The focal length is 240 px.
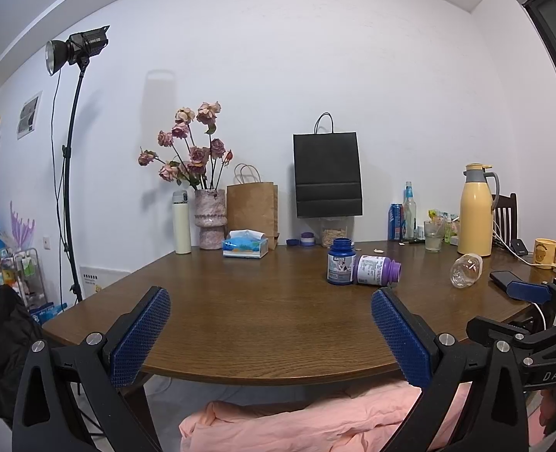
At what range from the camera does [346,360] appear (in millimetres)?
248

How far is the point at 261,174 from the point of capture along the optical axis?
3.249 feet

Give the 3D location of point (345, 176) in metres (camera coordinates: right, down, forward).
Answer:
(0.257, -0.184, 0.862)

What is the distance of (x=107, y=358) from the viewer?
0.178ft

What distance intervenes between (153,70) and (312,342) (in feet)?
4.444

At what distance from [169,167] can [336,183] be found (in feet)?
2.043

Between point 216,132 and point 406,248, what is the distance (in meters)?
0.931

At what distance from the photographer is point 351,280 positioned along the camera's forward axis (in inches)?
19.88

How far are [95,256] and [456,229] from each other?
6.019ft

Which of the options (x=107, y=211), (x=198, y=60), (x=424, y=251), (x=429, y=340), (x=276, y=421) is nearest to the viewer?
(x=429, y=340)

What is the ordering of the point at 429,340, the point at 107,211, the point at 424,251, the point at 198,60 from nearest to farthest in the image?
the point at 429,340 < the point at 424,251 < the point at 198,60 < the point at 107,211

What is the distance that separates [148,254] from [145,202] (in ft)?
0.845

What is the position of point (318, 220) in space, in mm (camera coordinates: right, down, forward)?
(174, -23, 1012)

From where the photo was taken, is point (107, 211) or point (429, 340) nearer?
point (429, 340)

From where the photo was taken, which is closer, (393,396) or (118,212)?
(393,396)

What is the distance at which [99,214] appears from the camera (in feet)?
3.328

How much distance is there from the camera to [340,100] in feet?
3.113

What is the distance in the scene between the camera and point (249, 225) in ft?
3.080

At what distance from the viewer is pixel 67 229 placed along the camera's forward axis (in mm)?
676

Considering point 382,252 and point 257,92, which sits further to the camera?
point 257,92

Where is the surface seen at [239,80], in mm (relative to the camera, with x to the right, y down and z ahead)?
(-174, -672, 940)

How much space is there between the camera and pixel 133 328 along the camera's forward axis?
7.1 cm

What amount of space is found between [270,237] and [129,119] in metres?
0.938
